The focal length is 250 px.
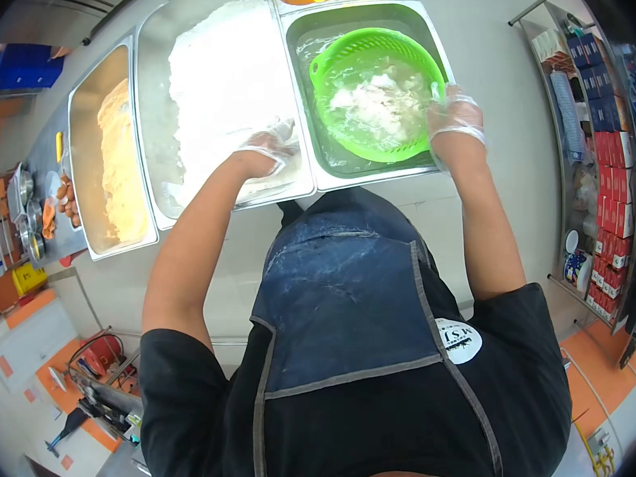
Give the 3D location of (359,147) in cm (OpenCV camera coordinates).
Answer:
(7.2, -15.6, 40.4)

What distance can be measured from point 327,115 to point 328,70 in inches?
3.26

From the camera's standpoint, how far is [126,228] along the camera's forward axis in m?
0.560

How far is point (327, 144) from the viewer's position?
1.358ft

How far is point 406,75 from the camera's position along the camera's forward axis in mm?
346

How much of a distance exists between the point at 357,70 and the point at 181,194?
438 millimetres

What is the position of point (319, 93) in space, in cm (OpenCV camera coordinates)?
(0.5, -25.4, 38.2)

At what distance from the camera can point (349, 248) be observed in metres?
0.355

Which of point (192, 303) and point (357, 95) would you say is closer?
point (192, 303)

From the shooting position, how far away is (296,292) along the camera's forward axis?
33.9 cm

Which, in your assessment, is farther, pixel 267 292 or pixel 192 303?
pixel 267 292

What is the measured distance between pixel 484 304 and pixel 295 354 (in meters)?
0.286

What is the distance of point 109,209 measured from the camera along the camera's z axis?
1.776 feet

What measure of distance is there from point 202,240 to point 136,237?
428 millimetres

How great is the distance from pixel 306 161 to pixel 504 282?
0.350 metres

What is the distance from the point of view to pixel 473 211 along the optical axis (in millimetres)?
284

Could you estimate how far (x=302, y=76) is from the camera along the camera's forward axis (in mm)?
369

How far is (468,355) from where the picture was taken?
18.8 cm

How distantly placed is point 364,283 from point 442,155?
19.9cm

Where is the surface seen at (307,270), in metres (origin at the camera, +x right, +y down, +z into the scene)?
(-0.017, 0.048, 0.380)

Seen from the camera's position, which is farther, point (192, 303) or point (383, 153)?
point (383, 153)
